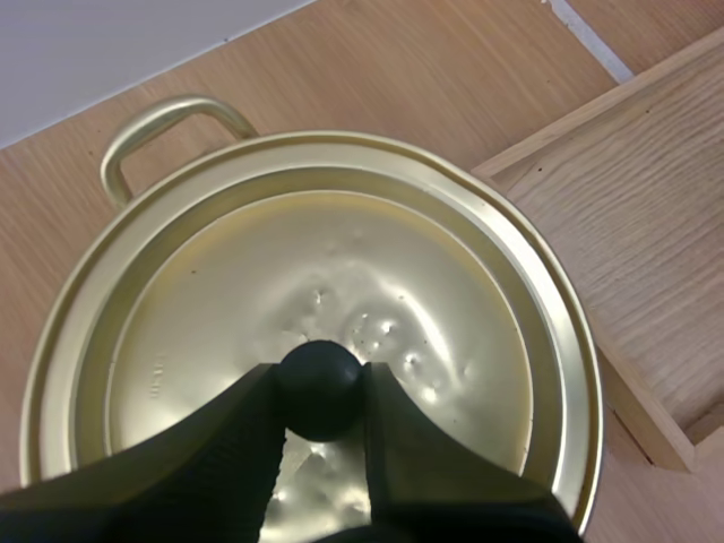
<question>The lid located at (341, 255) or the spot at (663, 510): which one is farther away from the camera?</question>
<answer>The spot at (663, 510), I'd say.</answer>
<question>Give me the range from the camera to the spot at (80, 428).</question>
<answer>128 mm or so.</answer>
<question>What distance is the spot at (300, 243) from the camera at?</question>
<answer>144 mm, roughly.</answer>
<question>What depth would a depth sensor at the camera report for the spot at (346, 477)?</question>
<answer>I'd estimate 124 mm.</answer>
